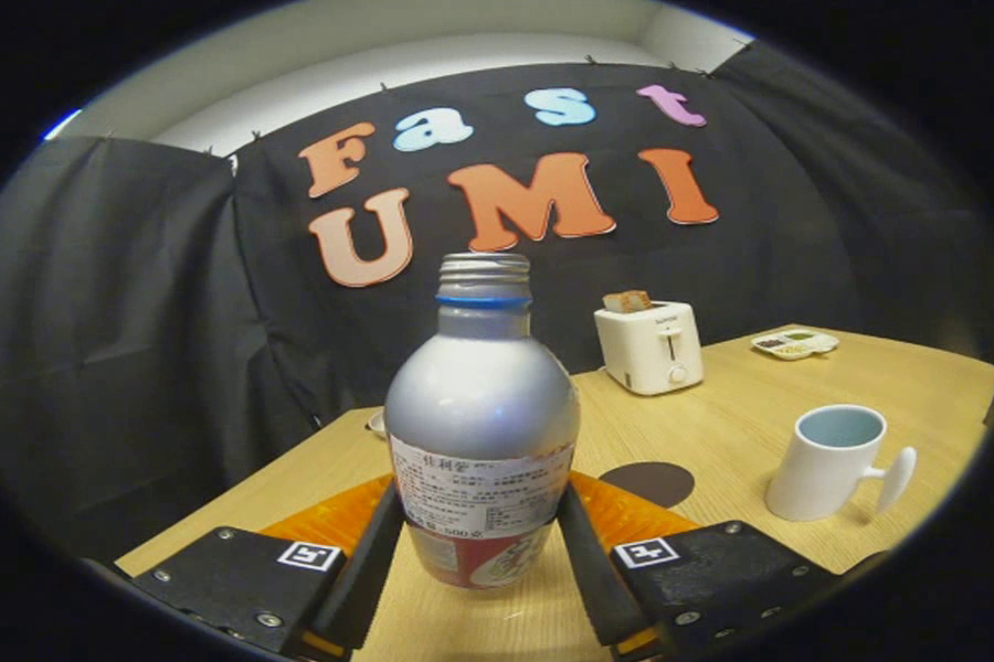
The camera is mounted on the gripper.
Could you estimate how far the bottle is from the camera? About 95 millimetres
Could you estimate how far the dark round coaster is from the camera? About 314 millimetres
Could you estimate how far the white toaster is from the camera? About 519 millimetres
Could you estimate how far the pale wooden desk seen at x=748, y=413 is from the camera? About 365 millimetres
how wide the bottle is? About 60 millimetres
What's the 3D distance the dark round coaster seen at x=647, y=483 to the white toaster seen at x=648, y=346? About 281 millimetres
